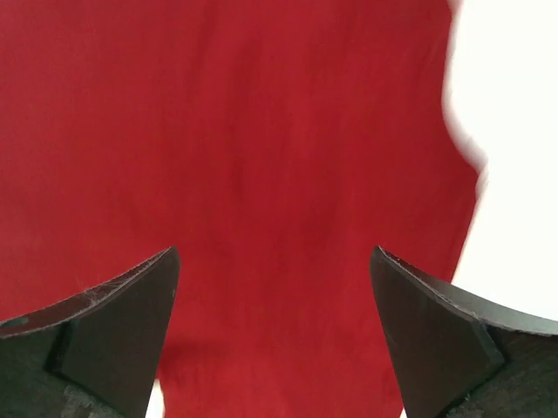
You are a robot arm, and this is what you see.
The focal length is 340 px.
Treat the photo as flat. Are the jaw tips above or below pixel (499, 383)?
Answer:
Above
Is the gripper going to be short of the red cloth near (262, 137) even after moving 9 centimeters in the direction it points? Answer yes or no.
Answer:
Yes
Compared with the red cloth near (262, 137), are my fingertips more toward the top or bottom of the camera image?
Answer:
Bottom
